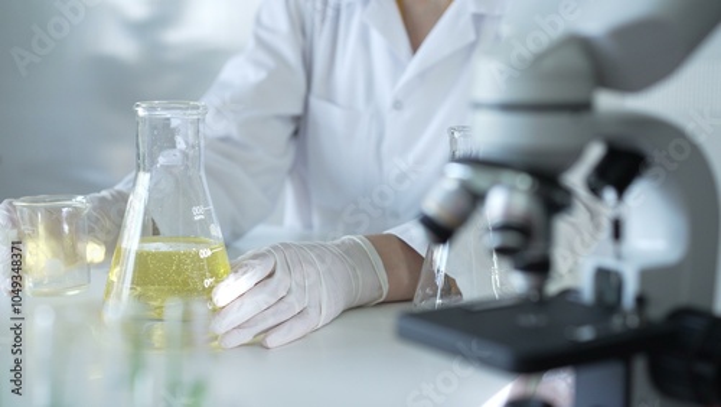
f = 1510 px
The white latex glove seen at (x=296, y=289) — depth? (in m) -> Approximately 1.25 m.
